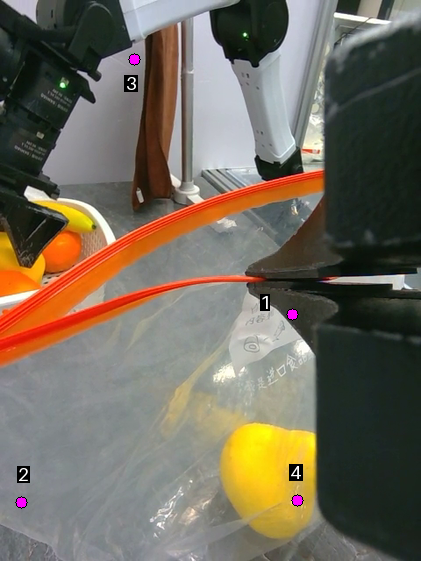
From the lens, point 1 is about 9.6 cm away.
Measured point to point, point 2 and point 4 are 21.5 cm apart.
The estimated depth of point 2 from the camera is 26.6 cm.
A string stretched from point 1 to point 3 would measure 78.8 cm.
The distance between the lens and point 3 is 70.9 cm.
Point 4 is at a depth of 26.2 cm.
